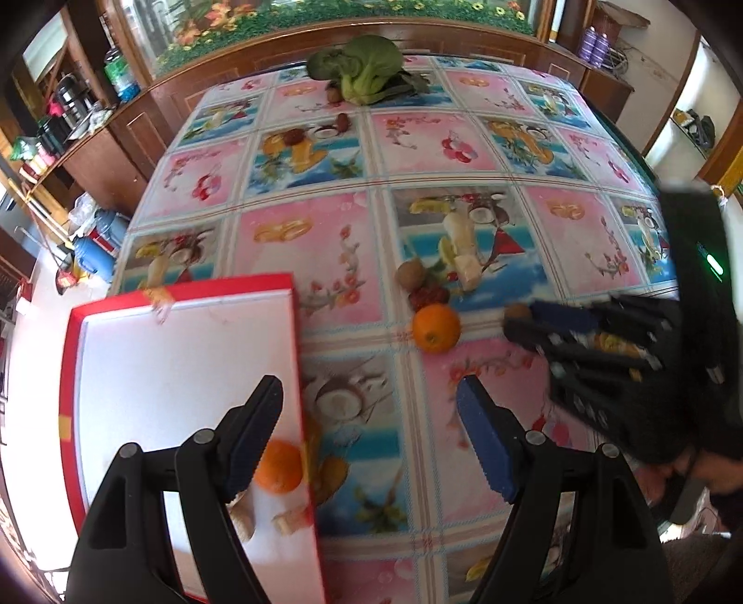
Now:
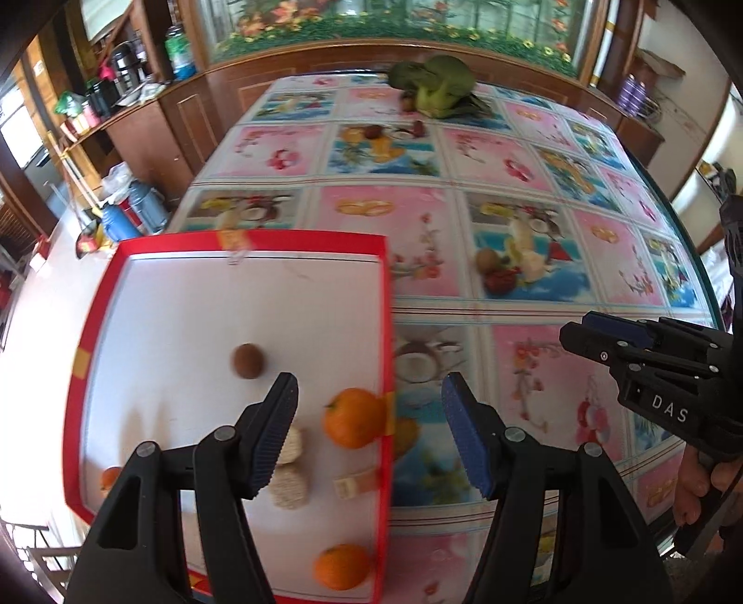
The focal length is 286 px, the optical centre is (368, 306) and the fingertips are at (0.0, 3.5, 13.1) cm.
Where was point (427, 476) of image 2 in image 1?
[362, 510]
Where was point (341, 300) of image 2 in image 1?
[259, 345]
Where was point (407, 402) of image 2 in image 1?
[336, 441]
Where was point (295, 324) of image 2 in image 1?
[221, 375]
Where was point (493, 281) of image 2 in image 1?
[418, 298]
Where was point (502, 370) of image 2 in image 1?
[434, 399]
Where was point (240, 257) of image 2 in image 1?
[165, 313]
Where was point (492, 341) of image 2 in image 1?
[421, 368]
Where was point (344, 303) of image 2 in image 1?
[262, 347]
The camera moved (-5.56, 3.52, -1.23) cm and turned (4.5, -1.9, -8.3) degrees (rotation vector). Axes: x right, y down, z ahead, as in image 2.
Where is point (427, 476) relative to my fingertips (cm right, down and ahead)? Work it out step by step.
Same point in image 1: (362, 510)
Lens distortion: too large to triangulate
Estimated depth ≈ 15.2 cm
Right of the camera ≈ 3.7 cm
Down from the camera ≈ 10.6 cm
Offset = (right, down, depth) - fingertips = (3.7, 10.6, 15.2) - (0.0, 3.5, 13.1) = (3.7, 7.1, 2.1) cm
Between the fingers? no
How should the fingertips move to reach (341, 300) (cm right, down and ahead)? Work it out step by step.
Same point in image 1: (259, 345)
Lens distortion: too large to triangulate
Estimated depth ≈ 20.5 cm
Right of the camera = (x - centre x) × depth / focal length = (341 - 368) × 20.5 / 286 = -1.9 cm
Down from the camera = (y - centre y) × depth / focal length = (300 - 306) × 20.5 / 286 = -0.4 cm
Offset = (right, down, depth) - fingertips = (-1.9, -0.4, 20.5) - (0.0, 3.5, 13.1) = (-1.9, -3.9, 7.4) cm
Between the fingers? no
